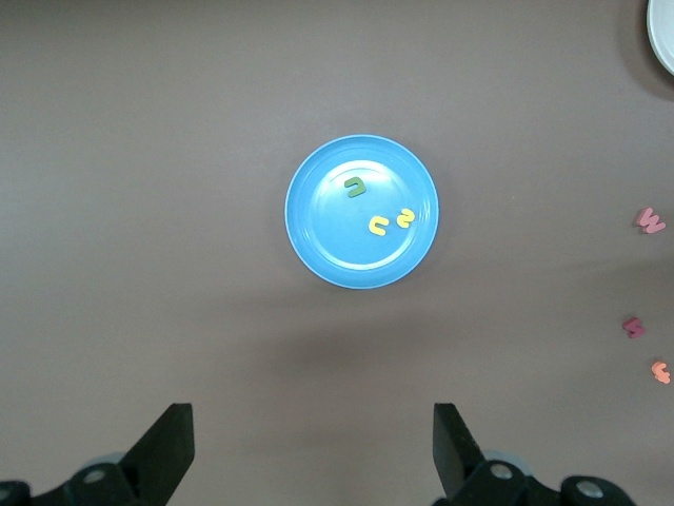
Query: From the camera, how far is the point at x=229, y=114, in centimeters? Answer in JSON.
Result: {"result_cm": 53.1}
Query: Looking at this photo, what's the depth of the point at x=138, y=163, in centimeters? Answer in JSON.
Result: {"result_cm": 54.1}
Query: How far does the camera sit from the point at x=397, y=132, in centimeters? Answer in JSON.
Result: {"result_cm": 53.3}
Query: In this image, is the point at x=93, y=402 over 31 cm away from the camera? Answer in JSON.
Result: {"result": true}
